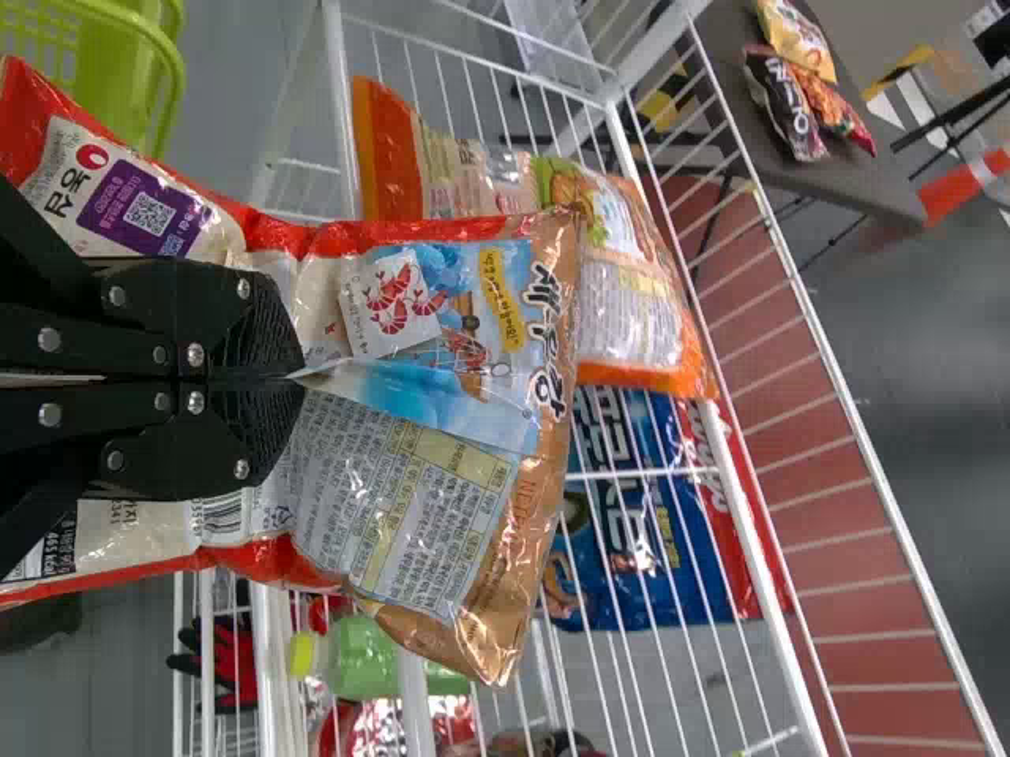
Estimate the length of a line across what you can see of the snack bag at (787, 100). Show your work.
Real span ≈ 8.0 cm
Edges: (766, 112), (802, 92)
Span in pixels = √((802 - 766)² + (112 - 92)²) = 41 px
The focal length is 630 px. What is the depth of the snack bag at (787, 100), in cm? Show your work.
Distance = focal length × real span / span in pixels = 630 × 8.0 / 41 = 122.9 cm
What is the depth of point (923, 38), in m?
2.061
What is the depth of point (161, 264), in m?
0.124
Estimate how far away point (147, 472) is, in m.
0.122
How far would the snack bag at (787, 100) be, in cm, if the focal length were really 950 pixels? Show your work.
Distance = focal length × real span / span in pixels = 950 × 8.0 / 41 = 185.4 cm
